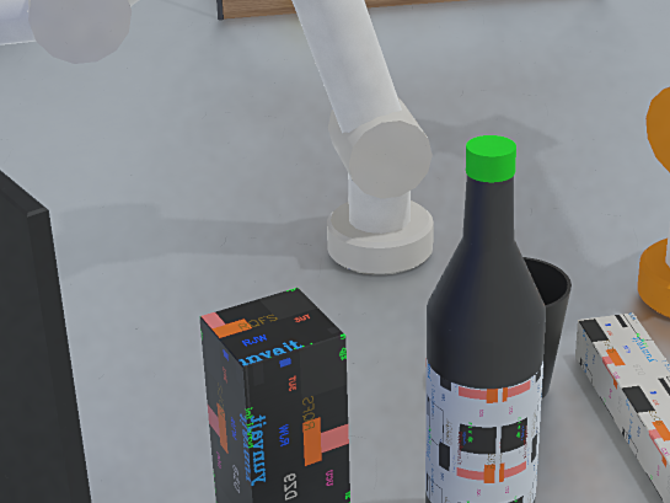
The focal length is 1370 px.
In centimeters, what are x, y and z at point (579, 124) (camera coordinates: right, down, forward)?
(27.9, -14.4, 155.6)

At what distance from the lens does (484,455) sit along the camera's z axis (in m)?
0.89

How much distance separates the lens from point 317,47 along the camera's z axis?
1.18 metres

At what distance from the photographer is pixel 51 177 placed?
1.48m

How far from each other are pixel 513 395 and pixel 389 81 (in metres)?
0.43

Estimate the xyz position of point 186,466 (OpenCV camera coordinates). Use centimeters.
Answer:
(-11.3, 16.3, 103.9)

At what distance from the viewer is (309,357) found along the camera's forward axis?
33.31 inches

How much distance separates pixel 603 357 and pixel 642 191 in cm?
37.2

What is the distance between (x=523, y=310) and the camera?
0.85m

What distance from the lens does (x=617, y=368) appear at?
42.15 inches

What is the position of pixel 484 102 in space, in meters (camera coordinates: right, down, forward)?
(0.178, -0.176, 1.618)

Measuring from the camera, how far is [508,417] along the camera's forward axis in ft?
2.86

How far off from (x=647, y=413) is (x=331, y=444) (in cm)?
26.9

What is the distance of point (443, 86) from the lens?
1.66 m

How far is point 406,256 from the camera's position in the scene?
4.168ft
